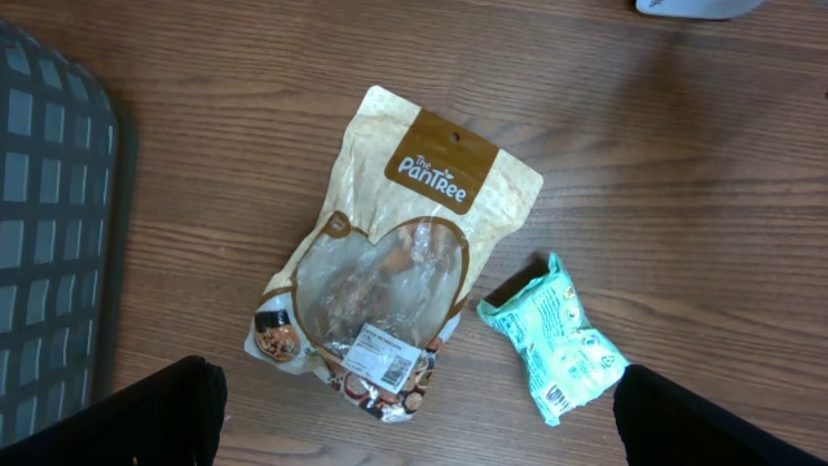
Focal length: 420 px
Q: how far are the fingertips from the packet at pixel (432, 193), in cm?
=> 22
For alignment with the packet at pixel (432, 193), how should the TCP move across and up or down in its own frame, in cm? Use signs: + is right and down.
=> [1, 4]
